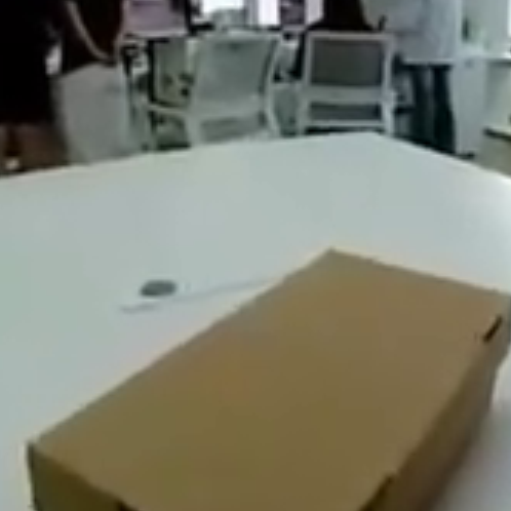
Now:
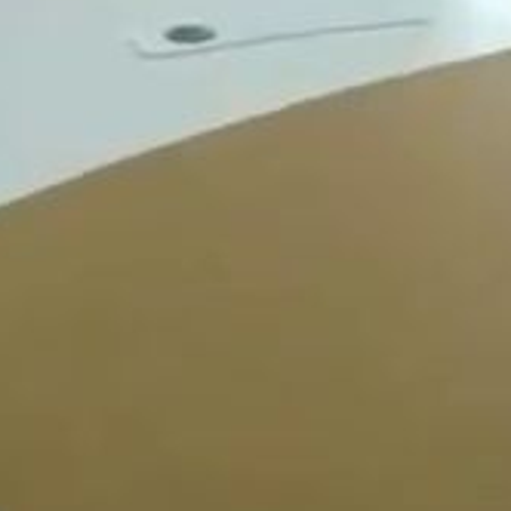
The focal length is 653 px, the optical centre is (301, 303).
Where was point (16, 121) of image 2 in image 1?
[24, 360]
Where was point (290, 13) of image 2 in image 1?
[249, 262]
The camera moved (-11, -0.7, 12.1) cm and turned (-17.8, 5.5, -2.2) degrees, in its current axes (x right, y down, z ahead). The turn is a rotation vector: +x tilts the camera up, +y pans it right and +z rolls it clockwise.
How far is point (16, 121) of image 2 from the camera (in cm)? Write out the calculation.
Same point in image 1: (24, 360)
Lens distortion: too large to triangulate
Depth ≈ 37.2 cm
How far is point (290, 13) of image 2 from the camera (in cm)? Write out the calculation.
Same point in image 1: (249, 262)
Lens distortion: too large to triangulate
Depth ≈ 54.7 cm
